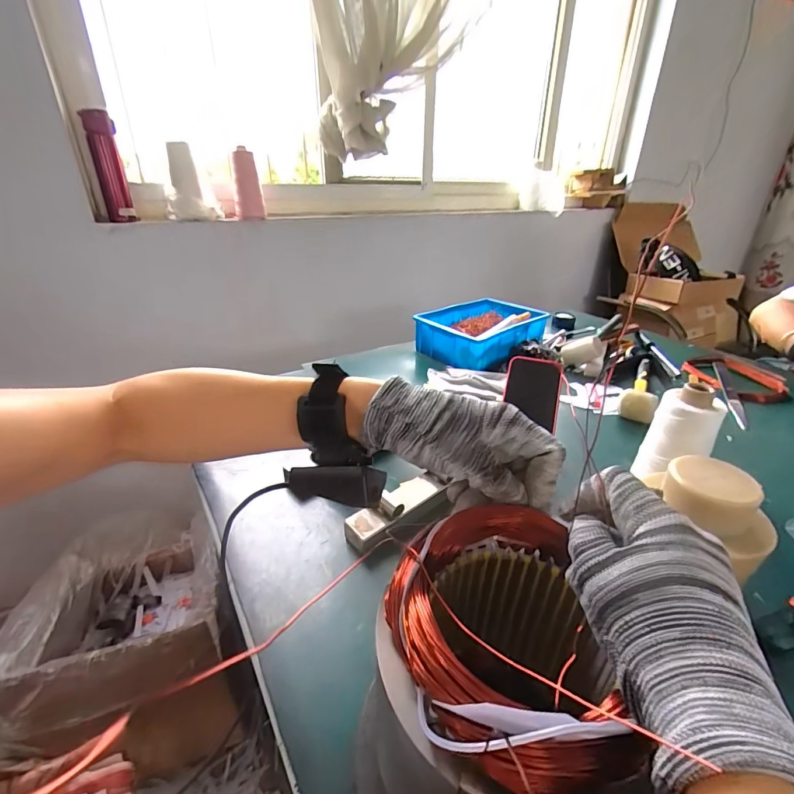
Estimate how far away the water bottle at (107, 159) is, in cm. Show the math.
Endpoints: (93, 108), (126, 222)
Real size ≈ 25.4 cm
Size in pixels = sqrt((126 - 93)^2 + (222 - 108)^2) = 119 px
Focal length ≈ 410 px
Distance from the camera = focal length * real size / size in pixels = 410 * 25.4 / 119 = 87.5 cm
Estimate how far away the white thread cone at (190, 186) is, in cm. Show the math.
Endpoints: (184, 141), (190, 220)
Real size ≈ 18.8 cm
Size in pixels = sqrt((190 - 184)^2 + (220 - 141)^2) = 79 px
Distance from the camera = focal length * real size / size in pixels = 410 * 18.8 / 79 = 97.6 cm
